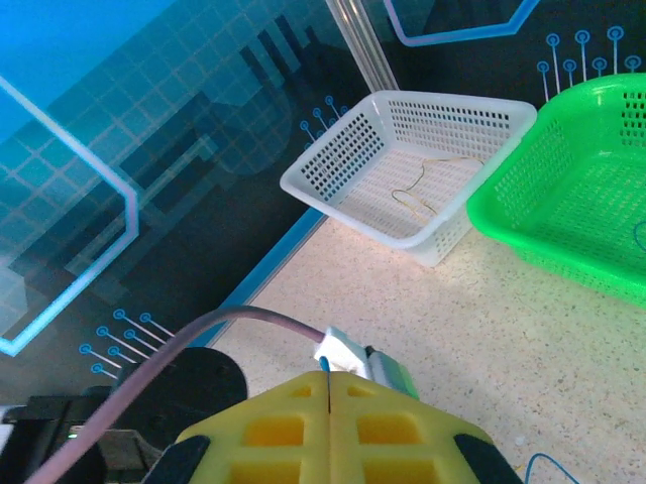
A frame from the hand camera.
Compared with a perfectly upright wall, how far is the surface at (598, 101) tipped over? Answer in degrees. 12
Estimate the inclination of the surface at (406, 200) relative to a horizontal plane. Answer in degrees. 1
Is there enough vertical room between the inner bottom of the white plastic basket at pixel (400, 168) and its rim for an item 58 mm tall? yes
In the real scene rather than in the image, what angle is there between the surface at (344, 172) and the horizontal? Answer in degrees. 74
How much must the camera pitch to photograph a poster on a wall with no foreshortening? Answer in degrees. 37
